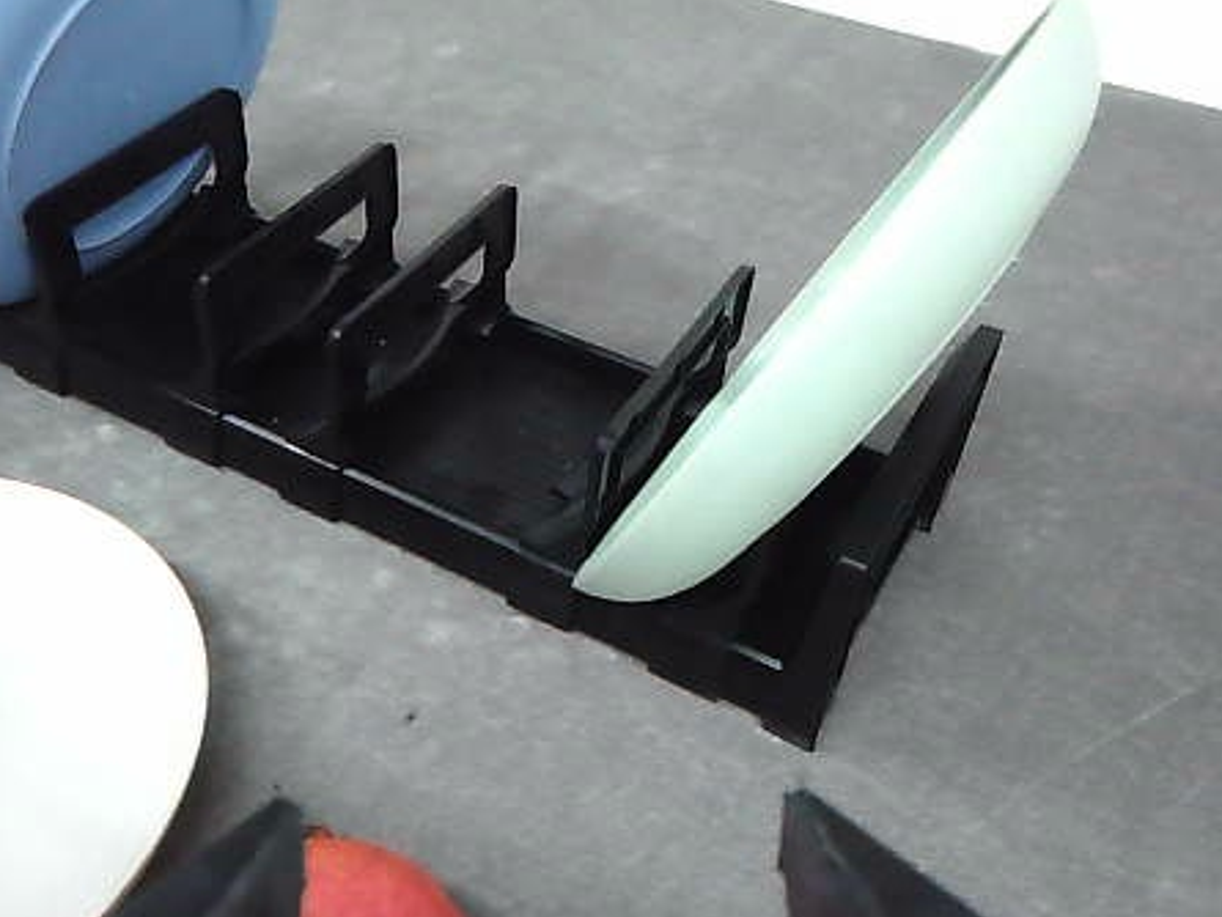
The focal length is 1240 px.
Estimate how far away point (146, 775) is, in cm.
33.6
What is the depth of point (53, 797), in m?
0.343
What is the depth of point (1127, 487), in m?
0.445
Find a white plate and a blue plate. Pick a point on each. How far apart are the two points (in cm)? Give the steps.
White plate: at (852, 344), depth ≈ 25.5 cm
Blue plate: at (39, 20), depth ≈ 35.6 cm
Offset across the image ≈ 23.4 cm
Depth offset = 35.6 − 25.5 = 10.1 cm
Straight-line distance = √(offset across the image² + depth offset²) = √(23.4² + 10.1²) = 25.5 cm
